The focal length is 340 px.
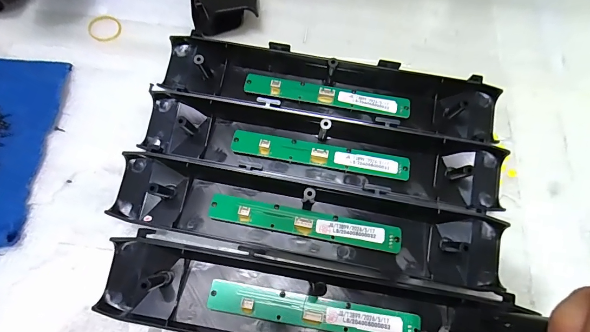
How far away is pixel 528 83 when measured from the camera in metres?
0.30

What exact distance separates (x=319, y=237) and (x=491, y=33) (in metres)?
0.27

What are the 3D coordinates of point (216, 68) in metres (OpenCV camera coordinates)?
(-0.069, -0.085, 0.293)

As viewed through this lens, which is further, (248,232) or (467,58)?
(467,58)

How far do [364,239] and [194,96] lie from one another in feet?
0.56

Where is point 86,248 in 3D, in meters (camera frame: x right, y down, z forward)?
(-0.148, 0.059, 0.239)

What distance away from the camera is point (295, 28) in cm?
32.1

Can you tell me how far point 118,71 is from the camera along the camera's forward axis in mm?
295

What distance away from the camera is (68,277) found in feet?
0.75

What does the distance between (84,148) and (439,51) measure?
0.32m

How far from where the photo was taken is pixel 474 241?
239mm

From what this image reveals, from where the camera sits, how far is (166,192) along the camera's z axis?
0.25 meters

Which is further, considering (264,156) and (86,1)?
(86,1)

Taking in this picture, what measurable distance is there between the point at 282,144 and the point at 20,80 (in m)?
0.23

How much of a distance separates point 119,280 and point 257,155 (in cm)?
12.7

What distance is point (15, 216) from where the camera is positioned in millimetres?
247

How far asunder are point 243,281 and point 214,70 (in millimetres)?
178

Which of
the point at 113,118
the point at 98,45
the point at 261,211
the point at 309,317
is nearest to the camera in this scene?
the point at 309,317

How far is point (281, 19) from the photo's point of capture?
0.32 metres

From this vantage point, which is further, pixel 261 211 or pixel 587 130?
pixel 587 130

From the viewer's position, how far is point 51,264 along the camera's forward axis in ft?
0.77

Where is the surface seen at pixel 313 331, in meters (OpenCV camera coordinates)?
(0.012, 0.108, 0.218)

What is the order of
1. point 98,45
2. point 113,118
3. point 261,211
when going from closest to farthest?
point 261,211 → point 113,118 → point 98,45
